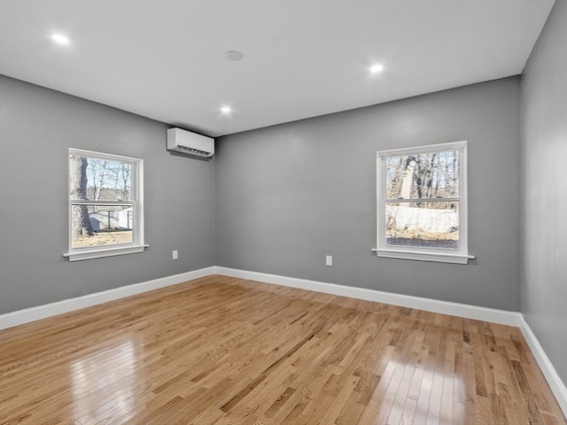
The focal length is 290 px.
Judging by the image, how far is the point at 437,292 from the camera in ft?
11.1

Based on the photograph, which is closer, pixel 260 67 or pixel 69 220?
pixel 260 67

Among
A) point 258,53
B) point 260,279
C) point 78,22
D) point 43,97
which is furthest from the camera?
point 260,279

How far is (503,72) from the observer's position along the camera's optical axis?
2.95 m

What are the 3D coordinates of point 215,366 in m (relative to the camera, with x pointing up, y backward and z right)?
(-1.15, -2.15, -0.51)

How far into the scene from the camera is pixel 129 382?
6.31ft

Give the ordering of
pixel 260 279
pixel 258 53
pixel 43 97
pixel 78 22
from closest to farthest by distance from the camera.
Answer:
1. pixel 78 22
2. pixel 258 53
3. pixel 43 97
4. pixel 260 279

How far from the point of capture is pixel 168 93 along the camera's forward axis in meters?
3.32

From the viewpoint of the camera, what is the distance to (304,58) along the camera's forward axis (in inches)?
104

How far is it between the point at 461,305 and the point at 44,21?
454 cm

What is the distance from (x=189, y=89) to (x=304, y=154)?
1858 millimetres

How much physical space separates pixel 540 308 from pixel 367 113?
270 centimetres

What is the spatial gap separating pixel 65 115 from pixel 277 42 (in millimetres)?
2638

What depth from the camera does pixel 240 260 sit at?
5.03 metres

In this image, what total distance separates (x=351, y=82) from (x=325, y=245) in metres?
2.14

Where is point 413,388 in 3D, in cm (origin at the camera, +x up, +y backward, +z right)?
(-115, -193, 84)

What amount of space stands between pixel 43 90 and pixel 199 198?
252 cm

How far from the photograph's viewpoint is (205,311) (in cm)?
337

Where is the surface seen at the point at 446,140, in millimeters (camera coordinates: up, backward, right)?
(809, -3361, 1834)

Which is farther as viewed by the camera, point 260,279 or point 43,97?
point 260,279

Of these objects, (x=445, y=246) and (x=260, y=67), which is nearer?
(x=260, y=67)

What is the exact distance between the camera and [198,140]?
15.7 ft

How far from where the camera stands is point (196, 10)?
1.98 metres
